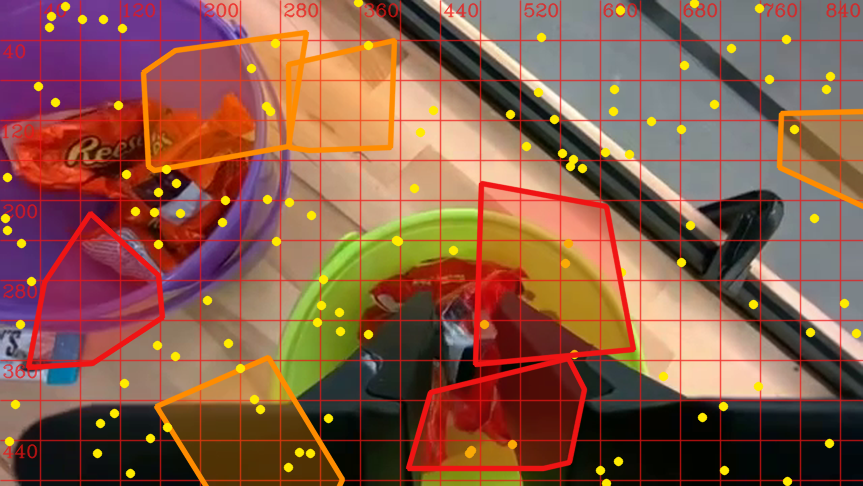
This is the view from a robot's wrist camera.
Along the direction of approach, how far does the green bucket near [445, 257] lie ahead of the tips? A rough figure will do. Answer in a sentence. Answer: For the fingertips to be even with the green bucket near [445, 257], the arm must advance 93mm.
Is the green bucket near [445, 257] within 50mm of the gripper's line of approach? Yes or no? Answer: Yes
